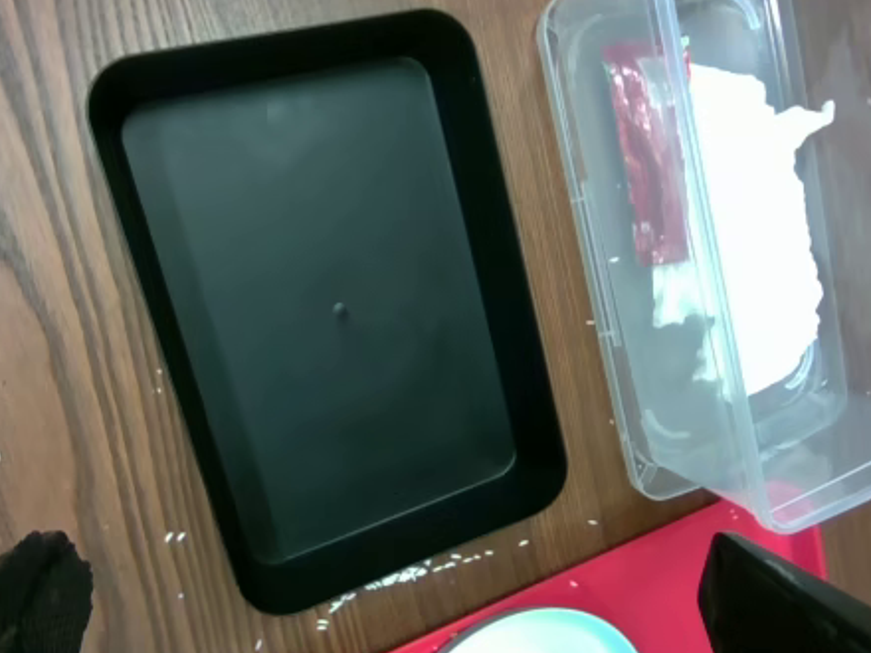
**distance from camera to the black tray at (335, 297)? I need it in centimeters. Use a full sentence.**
The camera is separated from the black tray by 35.0 cm.

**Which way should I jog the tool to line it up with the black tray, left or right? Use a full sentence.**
With the gripper as reference, the black tray sits to the left.

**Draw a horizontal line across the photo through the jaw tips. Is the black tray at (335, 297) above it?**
Yes.

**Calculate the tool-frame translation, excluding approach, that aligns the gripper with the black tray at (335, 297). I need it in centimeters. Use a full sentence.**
The sideways and vertical offset from the gripper's axis to the black tray at (335, 297) is 3.2 cm to the left and 6.1 cm down.

